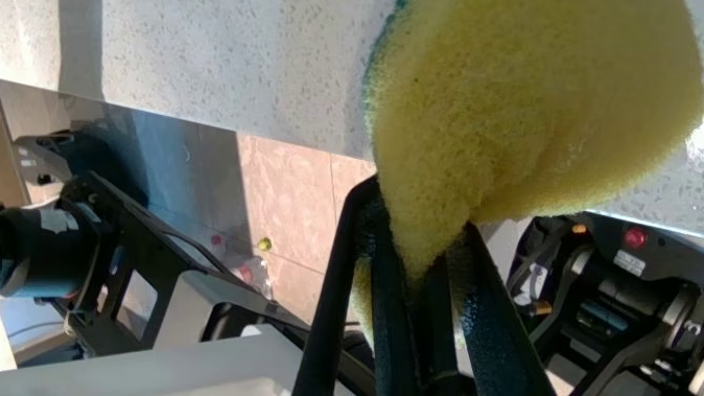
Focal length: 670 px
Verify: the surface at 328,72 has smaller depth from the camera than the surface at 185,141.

Yes.

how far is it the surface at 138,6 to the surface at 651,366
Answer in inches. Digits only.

37.8

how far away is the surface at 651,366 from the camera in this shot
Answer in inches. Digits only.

42.7

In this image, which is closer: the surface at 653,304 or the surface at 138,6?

surface at 138,6

